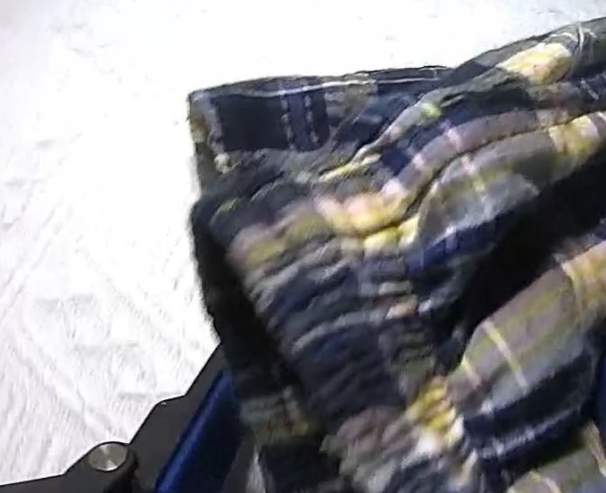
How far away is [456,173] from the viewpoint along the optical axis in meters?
0.078

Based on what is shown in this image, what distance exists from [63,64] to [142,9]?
0.036 m

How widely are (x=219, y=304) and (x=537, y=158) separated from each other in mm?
56

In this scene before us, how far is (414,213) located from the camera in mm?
79

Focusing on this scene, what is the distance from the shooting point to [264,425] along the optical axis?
0.081 metres

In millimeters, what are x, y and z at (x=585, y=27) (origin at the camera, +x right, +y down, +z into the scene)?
(58, -47, 97)

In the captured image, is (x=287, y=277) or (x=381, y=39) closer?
(x=287, y=277)

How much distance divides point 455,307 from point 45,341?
9.8cm

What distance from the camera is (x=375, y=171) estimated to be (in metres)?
0.082

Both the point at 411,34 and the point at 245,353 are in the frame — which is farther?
the point at 411,34

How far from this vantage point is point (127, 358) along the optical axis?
0.400ft

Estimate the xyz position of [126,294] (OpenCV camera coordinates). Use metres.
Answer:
(-0.044, 0.012, 0.130)

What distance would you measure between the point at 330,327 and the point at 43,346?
0.085 metres

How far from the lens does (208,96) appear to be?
136 millimetres

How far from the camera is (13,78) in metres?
0.163

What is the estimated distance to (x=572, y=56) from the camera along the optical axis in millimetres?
93

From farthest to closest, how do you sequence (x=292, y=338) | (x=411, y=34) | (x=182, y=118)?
(x=411, y=34) > (x=182, y=118) > (x=292, y=338)

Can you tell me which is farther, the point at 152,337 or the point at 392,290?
the point at 152,337

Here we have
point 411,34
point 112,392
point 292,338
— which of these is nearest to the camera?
point 292,338

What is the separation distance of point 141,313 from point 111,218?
1.12 inches

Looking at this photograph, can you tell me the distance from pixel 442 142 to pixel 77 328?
9.6 centimetres

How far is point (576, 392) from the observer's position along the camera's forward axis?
0.267 ft

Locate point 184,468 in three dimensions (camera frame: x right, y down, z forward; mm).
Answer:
(-20, 35, 80)
